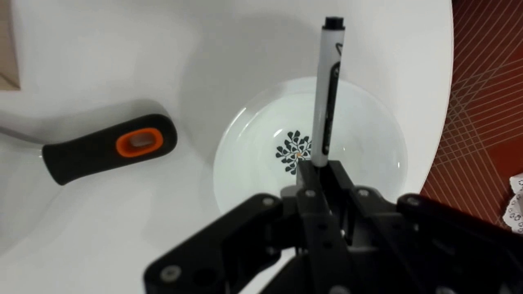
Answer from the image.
Query: What does the marker measure lengthwise?
Result: 3.0 inches.
Query: What's the depth to the white bowl?
Result: 10.5 inches.
Query: How far is the marker at (325,102) located from the white bowl at (245,163)?
Result: 5.2 inches.
